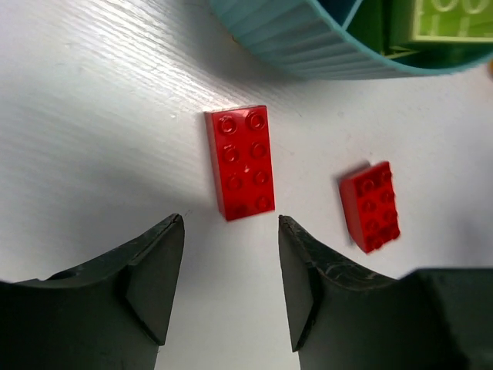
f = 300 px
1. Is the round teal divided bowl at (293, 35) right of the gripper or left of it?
Right
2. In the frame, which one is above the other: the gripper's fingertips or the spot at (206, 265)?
The gripper's fingertips
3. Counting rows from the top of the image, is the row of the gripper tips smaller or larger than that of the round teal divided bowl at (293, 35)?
Larger
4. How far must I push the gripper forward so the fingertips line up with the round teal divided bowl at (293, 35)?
About 27 mm
